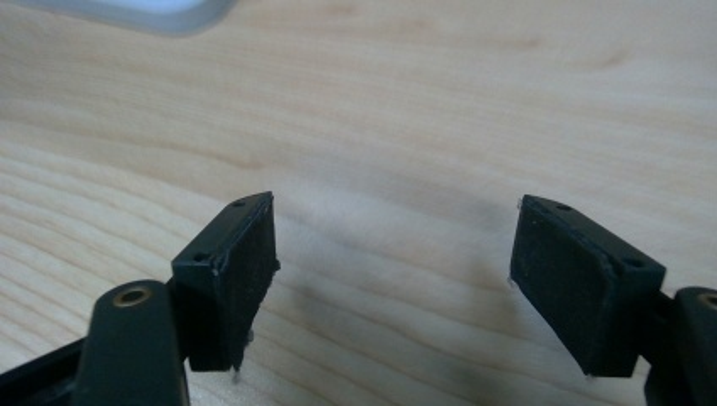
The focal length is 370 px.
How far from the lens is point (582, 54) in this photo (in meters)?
0.156

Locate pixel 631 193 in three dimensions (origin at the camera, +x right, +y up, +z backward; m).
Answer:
(0.093, 0.003, -0.124)

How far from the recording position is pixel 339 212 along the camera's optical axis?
126 millimetres

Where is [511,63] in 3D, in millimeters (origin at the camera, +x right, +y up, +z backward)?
(65, 59, -155)

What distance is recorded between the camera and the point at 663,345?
2.46 inches

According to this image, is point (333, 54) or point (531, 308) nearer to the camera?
point (531, 308)

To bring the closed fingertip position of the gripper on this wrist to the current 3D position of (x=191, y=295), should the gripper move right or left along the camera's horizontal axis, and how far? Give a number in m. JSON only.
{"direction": "left", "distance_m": 0.039}

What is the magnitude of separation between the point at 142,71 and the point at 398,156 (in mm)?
123

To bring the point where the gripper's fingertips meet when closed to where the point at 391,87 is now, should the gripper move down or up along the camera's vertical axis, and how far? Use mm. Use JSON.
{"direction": "up", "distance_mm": 54}

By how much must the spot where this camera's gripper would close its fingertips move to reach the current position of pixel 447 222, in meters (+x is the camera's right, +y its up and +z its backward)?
(0.021, 0.000, -0.010)

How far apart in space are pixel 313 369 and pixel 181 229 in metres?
0.065

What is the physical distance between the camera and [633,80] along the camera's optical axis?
0.485 ft

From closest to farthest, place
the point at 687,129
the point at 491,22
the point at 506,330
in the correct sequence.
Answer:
1. the point at 506,330
2. the point at 687,129
3. the point at 491,22

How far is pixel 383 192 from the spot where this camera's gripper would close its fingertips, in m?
0.019

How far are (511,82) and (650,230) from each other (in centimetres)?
7.4

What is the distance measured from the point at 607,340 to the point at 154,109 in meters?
0.170

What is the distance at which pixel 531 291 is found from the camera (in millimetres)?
97

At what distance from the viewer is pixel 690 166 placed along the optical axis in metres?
0.128

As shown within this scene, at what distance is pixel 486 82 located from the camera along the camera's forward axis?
15.0 cm

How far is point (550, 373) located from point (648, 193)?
0.235 ft

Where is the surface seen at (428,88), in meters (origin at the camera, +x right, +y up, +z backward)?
(0.029, 0.046, -0.149)

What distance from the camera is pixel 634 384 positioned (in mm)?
82

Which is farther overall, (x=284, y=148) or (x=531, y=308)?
(x=284, y=148)

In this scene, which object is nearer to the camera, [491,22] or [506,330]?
[506,330]

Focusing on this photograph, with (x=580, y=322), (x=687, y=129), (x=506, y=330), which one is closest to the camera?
(x=580, y=322)

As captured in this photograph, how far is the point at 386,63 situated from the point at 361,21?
1.22 inches

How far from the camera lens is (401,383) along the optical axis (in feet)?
0.329
